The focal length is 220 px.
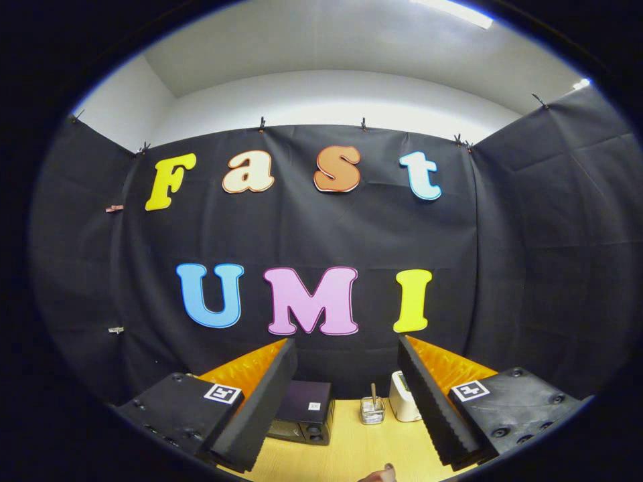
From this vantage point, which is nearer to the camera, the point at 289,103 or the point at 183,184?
the point at 183,184

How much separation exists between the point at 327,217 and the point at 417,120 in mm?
1108

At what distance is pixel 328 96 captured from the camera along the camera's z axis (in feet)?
4.084

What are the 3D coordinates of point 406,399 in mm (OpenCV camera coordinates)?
(229, 533, 438)

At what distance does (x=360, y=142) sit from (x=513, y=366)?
1457 mm

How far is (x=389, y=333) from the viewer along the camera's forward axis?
2.692 ft

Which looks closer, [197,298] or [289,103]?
[197,298]

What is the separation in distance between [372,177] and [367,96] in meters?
0.941

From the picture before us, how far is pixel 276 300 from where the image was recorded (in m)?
0.854

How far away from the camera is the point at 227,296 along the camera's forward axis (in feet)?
2.838

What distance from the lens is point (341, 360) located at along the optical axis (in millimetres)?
809

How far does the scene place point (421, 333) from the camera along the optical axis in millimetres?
815

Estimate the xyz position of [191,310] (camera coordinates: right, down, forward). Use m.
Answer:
(-0.631, 0.364, 0.860)

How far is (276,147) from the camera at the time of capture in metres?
0.937

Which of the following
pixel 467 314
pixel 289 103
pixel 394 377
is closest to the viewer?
pixel 394 377

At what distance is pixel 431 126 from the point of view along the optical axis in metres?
1.196

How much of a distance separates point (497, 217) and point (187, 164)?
5.240ft

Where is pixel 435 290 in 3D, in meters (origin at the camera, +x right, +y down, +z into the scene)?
(0.494, 0.249, 0.842)

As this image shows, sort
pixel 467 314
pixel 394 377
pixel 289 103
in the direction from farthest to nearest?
pixel 289 103 → pixel 467 314 → pixel 394 377

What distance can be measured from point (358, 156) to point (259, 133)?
0.516m

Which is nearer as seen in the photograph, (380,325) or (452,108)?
(380,325)

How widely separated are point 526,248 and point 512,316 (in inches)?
14.43

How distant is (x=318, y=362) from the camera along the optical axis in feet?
2.658
